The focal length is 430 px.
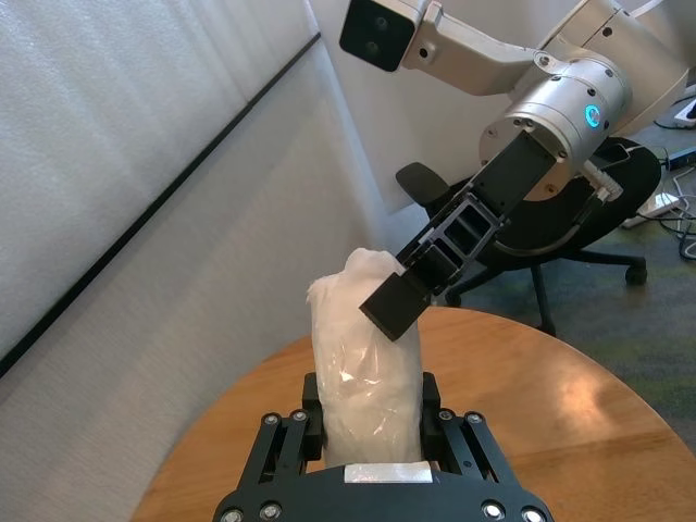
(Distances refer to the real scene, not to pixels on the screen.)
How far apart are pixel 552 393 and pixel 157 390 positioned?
0.49 m

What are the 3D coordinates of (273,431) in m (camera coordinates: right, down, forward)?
(-0.022, 0.053, 0.136)

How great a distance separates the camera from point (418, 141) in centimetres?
118.1

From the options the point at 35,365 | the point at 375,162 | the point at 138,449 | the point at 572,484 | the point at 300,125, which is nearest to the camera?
the point at 572,484

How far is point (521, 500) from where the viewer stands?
0.10 metres

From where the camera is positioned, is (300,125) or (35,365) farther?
(300,125)

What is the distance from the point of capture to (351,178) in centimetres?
118.8

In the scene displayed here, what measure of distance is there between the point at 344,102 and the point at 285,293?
63.5cm

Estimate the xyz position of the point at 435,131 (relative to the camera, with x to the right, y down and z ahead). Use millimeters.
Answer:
(251, -364, 1154)

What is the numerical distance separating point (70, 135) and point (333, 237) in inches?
25.29

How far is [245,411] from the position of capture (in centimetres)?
56.9

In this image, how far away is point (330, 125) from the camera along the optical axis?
1.11m

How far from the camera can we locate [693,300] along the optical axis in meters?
1.16

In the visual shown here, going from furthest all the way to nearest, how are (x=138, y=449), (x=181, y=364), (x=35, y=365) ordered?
(x=181, y=364)
(x=138, y=449)
(x=35, y=365)

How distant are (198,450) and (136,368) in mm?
135

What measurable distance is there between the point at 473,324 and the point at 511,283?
3.505 feet

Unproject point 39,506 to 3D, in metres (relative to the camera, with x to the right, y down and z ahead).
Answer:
(-0.314, 0.249, 0.438)

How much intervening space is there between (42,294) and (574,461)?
21.32 inches

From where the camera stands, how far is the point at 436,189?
3.441 ft

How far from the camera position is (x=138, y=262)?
1.882 feet

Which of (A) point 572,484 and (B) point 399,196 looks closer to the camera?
(A) point 572,484

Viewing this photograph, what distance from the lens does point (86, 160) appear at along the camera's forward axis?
0.51 m

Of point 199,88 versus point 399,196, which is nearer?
point 199,88
